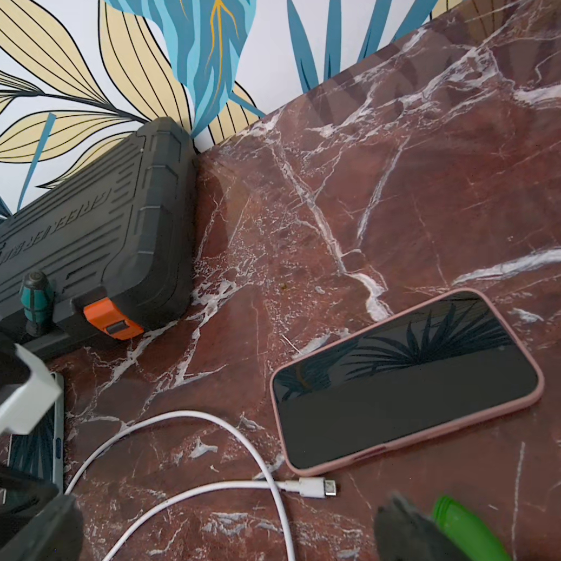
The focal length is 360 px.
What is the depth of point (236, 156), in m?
0.479
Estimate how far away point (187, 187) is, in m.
0.433
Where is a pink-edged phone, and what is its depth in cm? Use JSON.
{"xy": [439, 368], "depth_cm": 22.0}
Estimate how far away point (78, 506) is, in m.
0.324
